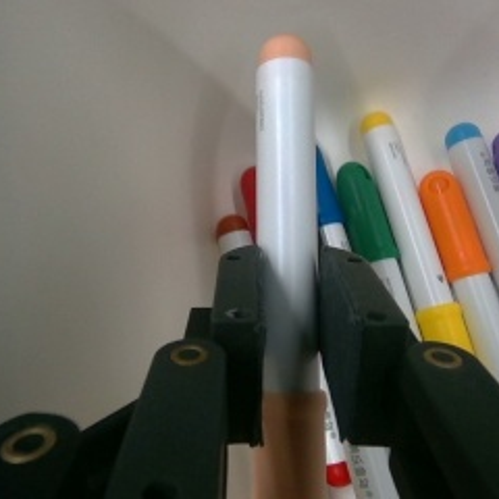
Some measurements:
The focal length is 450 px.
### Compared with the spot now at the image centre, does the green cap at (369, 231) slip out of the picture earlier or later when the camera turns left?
earlier

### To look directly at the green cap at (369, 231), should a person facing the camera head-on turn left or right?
left

